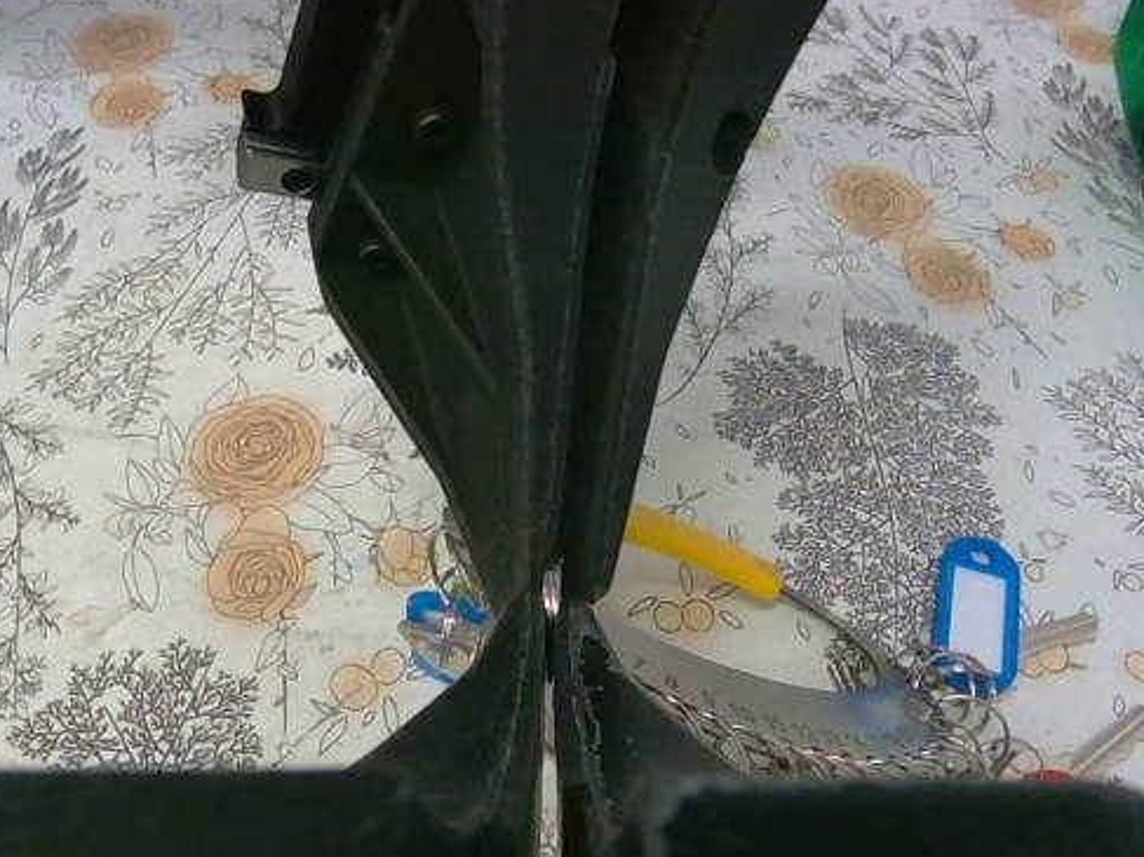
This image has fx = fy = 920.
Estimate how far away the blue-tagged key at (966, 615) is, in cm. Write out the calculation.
True span ≈ 2.3 cm
Edge pixels: (936, 614), (1019, 617)
Span in the image = √((1019 − 936)² + (617 − 614)²) = 83 px
Distance = focal length × true span ÷ span in the image = 920 × 2.3 ÷ 83 = 25.5 cm
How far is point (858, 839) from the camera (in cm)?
3.3
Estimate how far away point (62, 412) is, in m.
0.27
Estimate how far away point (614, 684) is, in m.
0.10
